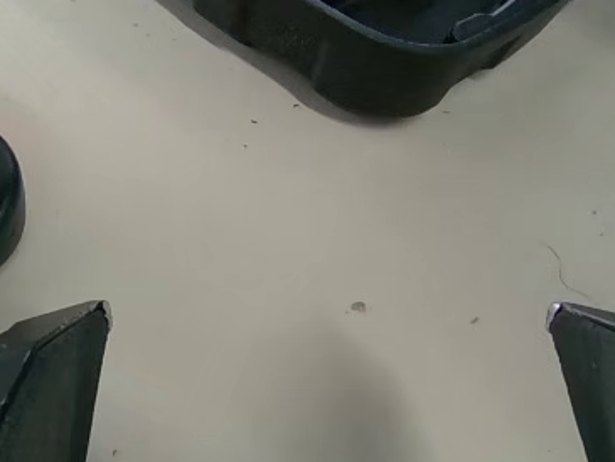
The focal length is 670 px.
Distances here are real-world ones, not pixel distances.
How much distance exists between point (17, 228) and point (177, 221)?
0.108 feet

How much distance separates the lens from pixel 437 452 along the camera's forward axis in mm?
129

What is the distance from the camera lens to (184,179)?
6.05 inches

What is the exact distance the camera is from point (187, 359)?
0.126 meters

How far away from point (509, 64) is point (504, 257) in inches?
3.19

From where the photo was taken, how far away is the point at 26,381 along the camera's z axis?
0.223ft

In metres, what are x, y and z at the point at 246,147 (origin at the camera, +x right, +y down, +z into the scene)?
(-0.015, -0.020, 0.166)

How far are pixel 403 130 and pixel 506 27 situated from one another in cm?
3.7

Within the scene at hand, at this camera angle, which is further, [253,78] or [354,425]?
[253,78]

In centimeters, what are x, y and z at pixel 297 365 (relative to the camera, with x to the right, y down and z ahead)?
(-0.2, 2.7, 13.2)

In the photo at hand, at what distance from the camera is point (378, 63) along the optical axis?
16.8 cm

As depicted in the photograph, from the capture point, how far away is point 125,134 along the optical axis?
0.159 meters

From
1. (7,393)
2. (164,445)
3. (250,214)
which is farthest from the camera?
(250,214)

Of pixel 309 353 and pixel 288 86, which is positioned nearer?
pixel 309 353

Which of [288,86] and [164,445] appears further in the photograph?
[288,86]

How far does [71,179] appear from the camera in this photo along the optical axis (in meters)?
0.145

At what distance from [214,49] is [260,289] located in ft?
0.258

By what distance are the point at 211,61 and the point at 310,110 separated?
30mm

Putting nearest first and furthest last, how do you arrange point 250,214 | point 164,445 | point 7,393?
point 7,393
point 164,445
point 250,214

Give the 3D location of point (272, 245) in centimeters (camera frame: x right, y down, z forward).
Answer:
(-0.8, 0.3, 14.9)

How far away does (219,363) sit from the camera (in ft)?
0.419

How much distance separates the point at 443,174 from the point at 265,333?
72mm

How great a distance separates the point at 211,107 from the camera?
0.173 m
